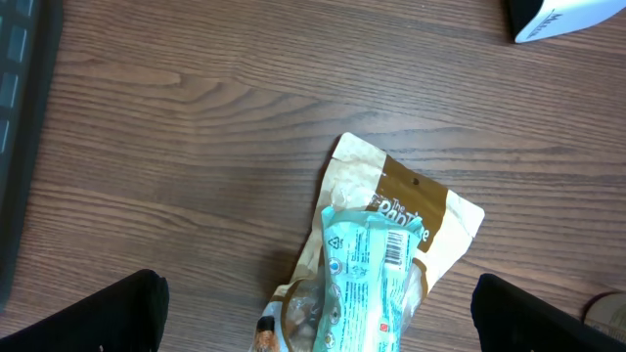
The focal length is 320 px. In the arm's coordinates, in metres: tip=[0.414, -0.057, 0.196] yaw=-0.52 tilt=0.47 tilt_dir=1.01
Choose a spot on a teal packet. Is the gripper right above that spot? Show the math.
Teal packet: pixel (370, 244)
Where the gripper would land: (309, 216)
Gap right in the image ~ 0.046 m
Gap up in the image ~ -0.016 m
Image right, in the arm's axes = (cos(yaw), sin(yaw)) = (cos(-0.52), sin(-0.52)) = (0.868, -0.497)
Image up, in the arm's axes = (-sin(yaw), cos(yaw)) = (0.497, 0.868)
Move = gap right * image right + gap up * image up = 0.046 * (0.868, -0.497) + (-0.016) * (0.497, 0.868) = (0.032, -0.037) m
New position = tip + move = (0.414, -0.057) + (0.032, -0.037) = (0.446, -0.094) m
Distance to move = sqrt(0.032**2 + (-0.037)**2) = 0.049 m
Lined up (within 0.02 m)? 0.049 >= 0.02, so no
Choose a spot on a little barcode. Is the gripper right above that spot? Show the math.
Little barcode: pixel (396, 238)
Where the gripper would land: (309, 216)
Gap right in the image ~ 0.067 m
Gap up in the image ~ -0.010 m
Image right, in the arm's axes = (cos(yaw), sin(yaw)) = (cos(-0.52), sin(-0.52)) = (0.868, -0.497)
Image up, in the arm's axes = (-sin(yaw), cos(yaw)) = (0.497, 0.868)
Move = gap right * image right + gap up * image up = 0.067 * (0.868, -0.497) + (-0.010) * (0.497, 0.868) = (0.053, -0.042) m
New position = tip + move = (0.414, -0.057) + (0.053, -0.042) = (0.467, -0.099) m
Distance to move = sqrt(0.053**2 + (-0.042)**2) = 0.068 m
Lined up (within 0.02 m)? 0.068 >= 0.02, so no
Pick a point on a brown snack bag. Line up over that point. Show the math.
Brown snack bag: pixel (368, 184)
Where the gripper would land: (309, 216)
Gap right in the image ~ 0.048 m
Gap up in the image ~ 0.031 m
Image right, in the arm's axes = (cos(yaw), sin(yaw)) = (cos(-0.52), sin(-0.52)) = (0.868, -0.497)
Image up, in the arm's axes = (-sin(yaw), cos(yaw)) = (0.497, 0.868)
Move = gap right * image right + gap up * image up = 0.048 * (0.868, -0.497) + 0.031 * (0.497, 0.868) = (0.057, 0.003) m
New position = tip + move = (0.414, -0.057) + (0.057, 0.003) = (0.471, -0.054) m
Distance to move = sqrt(0.057**2 + 0.003**2) = 0.057 m
Lined up before the move (within 0.02 m)? 0.057 >= 0.02, so no
